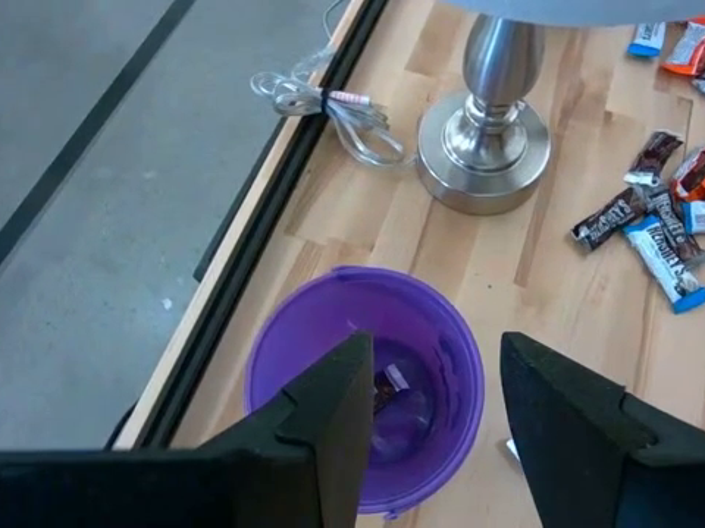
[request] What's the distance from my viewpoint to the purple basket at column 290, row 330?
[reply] 0.333 meters.
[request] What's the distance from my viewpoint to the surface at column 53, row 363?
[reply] 1.335 meters.
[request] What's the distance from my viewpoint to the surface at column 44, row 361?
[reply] 1.338 meters.
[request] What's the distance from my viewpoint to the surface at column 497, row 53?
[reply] 0.329 meters.
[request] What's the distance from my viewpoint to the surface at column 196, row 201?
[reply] 1.470 meters.
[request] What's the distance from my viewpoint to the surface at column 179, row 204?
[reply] 1.473 meters.
